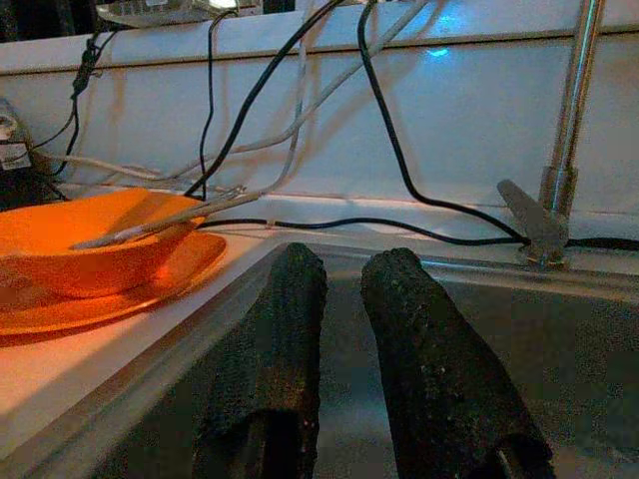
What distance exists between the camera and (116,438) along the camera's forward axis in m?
0.201

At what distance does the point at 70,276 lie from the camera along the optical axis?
287 mm

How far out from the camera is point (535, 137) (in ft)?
1.185

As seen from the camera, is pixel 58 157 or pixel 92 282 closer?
pixel 92 282

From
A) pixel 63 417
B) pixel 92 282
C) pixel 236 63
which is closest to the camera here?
pixel 63 417

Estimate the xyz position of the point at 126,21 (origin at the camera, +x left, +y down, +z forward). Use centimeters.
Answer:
(21.5, -24.0, 44.8)

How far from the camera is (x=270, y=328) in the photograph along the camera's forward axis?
0.069 meters

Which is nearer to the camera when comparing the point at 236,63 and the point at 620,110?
the point at 620,110

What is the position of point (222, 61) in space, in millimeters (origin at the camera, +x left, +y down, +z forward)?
(109, -197, 454)

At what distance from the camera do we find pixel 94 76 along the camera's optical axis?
0.525 meters

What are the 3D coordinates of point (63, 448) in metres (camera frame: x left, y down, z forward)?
(0.117, 0.098, 0.184)

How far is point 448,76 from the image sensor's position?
0.375 metres

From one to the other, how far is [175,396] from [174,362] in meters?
0.021

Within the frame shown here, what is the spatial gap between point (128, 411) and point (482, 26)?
39.6 cm

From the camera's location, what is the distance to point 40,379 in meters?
0.235

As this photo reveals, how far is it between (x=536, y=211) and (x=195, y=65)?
15.52 inches

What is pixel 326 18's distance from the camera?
0.392 m

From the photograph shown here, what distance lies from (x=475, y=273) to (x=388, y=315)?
0.958 ft

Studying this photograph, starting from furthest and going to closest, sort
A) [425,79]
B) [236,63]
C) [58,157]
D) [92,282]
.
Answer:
[58,157]
[236,63]
[425,79]
[92,282]

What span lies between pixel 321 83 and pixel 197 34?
0.510 ft

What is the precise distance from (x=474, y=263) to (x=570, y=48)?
197mm

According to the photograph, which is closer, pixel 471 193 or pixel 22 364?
pixel 22 364

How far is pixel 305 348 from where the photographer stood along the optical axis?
0.067 metres
